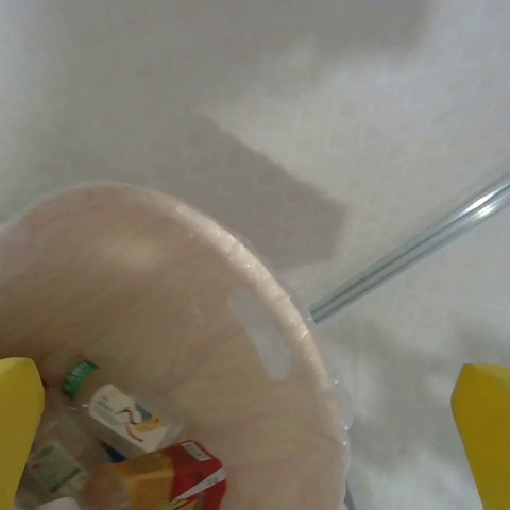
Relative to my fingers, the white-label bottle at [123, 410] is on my left.
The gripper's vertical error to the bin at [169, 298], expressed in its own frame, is 6.2 inches down.
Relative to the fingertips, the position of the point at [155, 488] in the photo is lower.
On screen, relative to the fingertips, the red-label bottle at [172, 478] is lower.
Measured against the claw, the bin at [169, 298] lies left.
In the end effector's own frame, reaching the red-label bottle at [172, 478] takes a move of 2.1 inches left, 8.2 inches down and 4.2 inches forward.
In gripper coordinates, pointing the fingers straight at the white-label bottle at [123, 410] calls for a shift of 4.4 inches left and 9.2 inches down.
